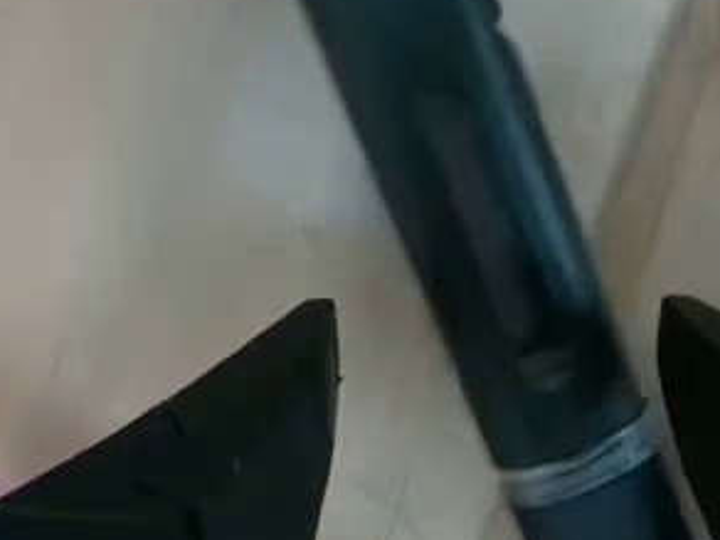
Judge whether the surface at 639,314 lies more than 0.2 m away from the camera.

No.

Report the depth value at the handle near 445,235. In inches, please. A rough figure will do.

5 in.

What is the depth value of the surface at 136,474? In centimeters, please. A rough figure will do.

7 cm.

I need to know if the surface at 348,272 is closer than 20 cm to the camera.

Yes.

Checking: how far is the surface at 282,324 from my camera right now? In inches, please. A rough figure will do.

4 in.

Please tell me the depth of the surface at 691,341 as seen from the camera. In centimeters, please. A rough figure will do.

9 cm.

